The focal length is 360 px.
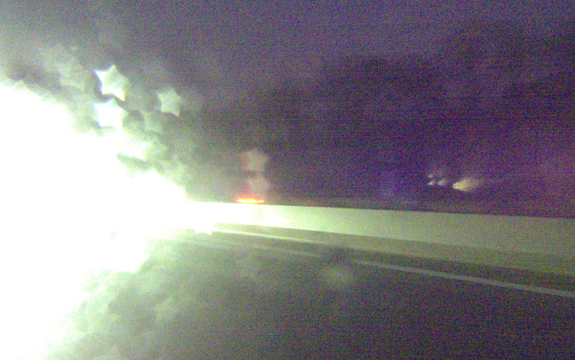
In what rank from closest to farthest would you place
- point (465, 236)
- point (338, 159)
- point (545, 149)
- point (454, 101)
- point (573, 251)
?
1. point (573, 251)
2. point (465, 236)
3. point (545, 149)
4. point (454, 101)
5. point (338, 159)

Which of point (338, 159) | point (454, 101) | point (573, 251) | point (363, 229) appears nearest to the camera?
point (573, 251)

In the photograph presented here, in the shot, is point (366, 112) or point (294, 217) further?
point (366, 112)

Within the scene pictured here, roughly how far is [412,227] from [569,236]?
256cm

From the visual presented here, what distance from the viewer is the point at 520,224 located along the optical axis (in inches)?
254

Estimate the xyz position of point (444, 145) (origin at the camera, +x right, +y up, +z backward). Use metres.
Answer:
(16.32, 3.52, -38.16)

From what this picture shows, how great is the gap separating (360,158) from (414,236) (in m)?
37.6

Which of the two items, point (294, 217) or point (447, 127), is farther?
point (447, 127)

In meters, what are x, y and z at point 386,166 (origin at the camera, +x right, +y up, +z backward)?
(10.97, 1.49, -40.46)

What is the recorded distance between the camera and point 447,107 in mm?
42158

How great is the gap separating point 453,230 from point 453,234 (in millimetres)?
69

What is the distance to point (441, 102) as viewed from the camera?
42703mm

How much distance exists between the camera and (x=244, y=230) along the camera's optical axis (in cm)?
1077

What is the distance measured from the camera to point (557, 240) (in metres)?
6.08

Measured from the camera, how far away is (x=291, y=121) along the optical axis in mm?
50585

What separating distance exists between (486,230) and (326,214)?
3557mm

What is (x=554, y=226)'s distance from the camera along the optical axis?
6127mm

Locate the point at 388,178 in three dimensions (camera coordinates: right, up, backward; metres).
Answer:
(9.04, 0.14, -32.79)

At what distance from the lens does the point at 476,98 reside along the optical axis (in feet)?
115

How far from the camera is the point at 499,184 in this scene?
30892mm

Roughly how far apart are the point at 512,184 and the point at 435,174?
614cm

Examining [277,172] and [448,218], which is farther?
[277,172]

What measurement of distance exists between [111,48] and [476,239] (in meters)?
7.13
